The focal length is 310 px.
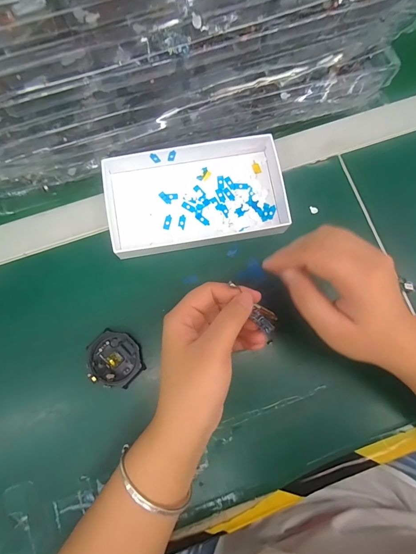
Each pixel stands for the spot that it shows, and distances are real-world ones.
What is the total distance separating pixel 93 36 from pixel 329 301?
0.812 ft

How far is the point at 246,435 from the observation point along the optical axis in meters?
0.40

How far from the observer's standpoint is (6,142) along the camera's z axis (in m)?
0.27

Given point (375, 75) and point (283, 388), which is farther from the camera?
point (283, 388)

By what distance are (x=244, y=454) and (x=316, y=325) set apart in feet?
0.82

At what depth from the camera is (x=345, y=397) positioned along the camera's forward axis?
37.4 centimetres

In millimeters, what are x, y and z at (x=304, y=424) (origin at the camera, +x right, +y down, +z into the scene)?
(121, 186, 388)

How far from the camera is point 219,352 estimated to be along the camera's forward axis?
21.5 cm

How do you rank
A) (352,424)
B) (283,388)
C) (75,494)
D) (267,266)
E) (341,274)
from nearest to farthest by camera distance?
(341,274) < (267,266) < (75,494) < (352,424) < (283,388)

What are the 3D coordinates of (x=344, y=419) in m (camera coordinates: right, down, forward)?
(0.162, 0.170, 0.370)

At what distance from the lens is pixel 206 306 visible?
0.25m

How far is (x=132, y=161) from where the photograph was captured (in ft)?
1.06

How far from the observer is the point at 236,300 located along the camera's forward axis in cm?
24.0

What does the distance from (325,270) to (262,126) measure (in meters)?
0.21

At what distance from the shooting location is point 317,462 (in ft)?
0.96

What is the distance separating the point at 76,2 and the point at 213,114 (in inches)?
5.87

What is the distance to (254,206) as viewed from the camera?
0.34m

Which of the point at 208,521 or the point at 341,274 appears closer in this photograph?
the point at 341,274

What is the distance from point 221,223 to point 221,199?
0.03m

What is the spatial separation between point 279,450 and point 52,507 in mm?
257

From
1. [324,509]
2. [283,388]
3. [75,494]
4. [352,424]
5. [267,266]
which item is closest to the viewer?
[267,266]

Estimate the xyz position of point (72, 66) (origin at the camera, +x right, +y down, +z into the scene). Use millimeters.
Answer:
(-101, -155, 235)

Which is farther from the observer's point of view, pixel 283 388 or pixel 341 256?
pixel 283 388
